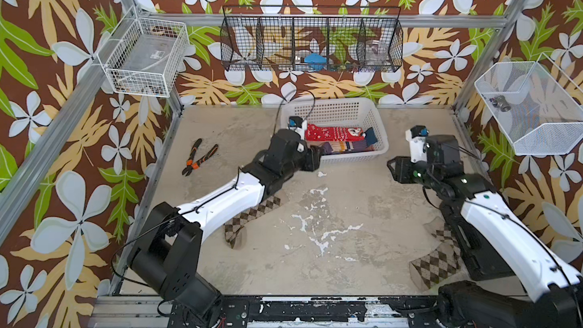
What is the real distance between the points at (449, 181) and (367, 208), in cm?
40.0
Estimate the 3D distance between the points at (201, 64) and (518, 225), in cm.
105.4
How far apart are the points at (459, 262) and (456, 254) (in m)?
0.02
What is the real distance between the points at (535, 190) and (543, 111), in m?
0.23
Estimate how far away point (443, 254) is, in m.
0.85
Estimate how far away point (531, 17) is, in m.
0.87
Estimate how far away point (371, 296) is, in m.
0.79
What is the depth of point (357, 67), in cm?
95.8
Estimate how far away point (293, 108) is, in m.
1.09
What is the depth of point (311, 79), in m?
1.16
